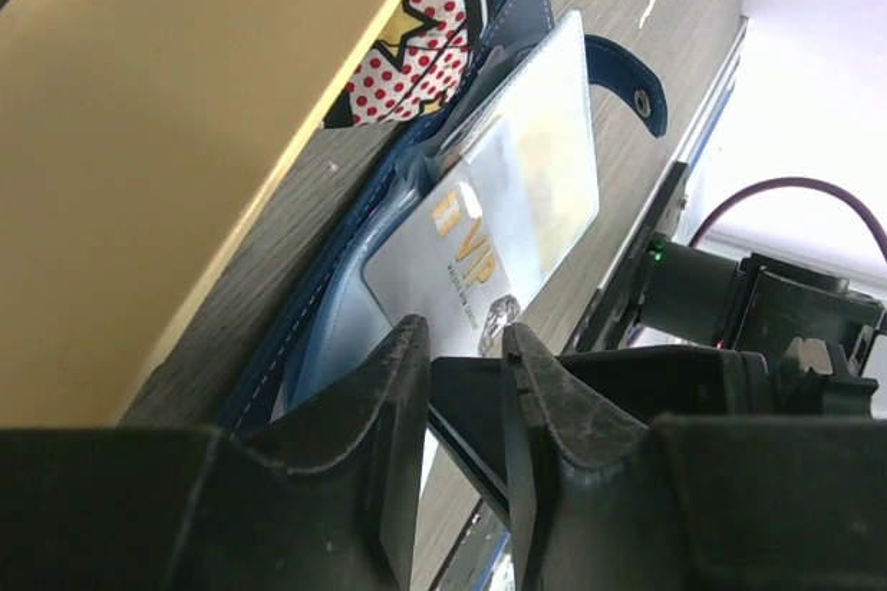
**Compute the lateral displacement of the card holder @ (329, 329) from the center of the fingertips.
1. right: 0.028 meters
2. left: 0.028 meters**
2. left: 0.028 meters

**The card holder @ (329, 329) — depth?
1. 0.074 meters
2. 0.134 meters**
2. 0.134 meters

